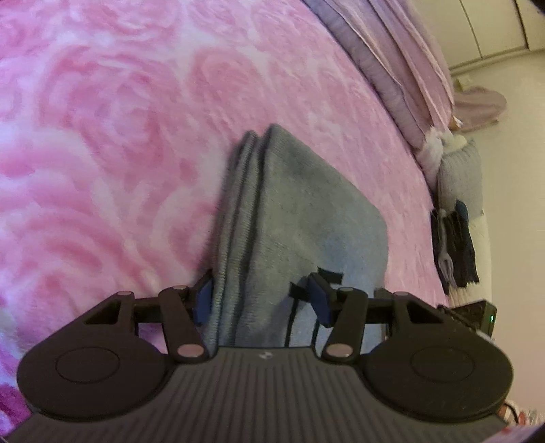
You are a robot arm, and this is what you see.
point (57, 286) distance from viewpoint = 9 cm.
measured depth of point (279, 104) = 26 cm.
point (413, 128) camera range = 67 cm.
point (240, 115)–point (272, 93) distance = 7 cm.
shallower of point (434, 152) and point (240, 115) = Point (240, 115).
